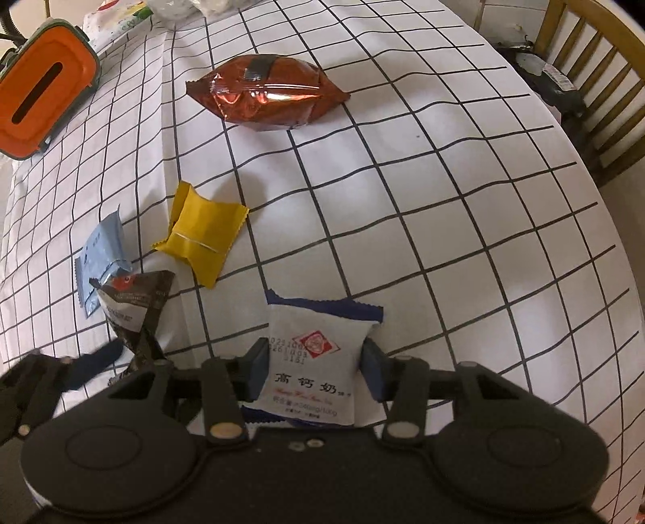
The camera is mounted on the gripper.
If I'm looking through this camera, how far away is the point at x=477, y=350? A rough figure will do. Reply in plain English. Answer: The z-distance from the camera to the point at x=477, y=350 is 6 inches.
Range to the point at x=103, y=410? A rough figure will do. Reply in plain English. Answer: The point at x=103, y=410 sits 2 inches from the camera.
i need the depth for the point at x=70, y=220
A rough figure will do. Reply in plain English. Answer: The point at x=70, y=220 sits 9 inches from the camera.
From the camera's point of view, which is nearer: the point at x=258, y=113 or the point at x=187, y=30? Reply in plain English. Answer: Between the point at x=258, y=113 and the point at x=187, y=30, the lens is nearest to the point at x=258, y=113.
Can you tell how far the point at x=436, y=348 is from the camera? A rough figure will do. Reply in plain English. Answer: Along the camera's viewing axis, the point at x=436, y=348 is 6 inches out.
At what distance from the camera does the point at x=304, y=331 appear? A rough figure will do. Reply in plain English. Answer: The camera sees the point at x=304, y=331 at a depth of 6 inches.
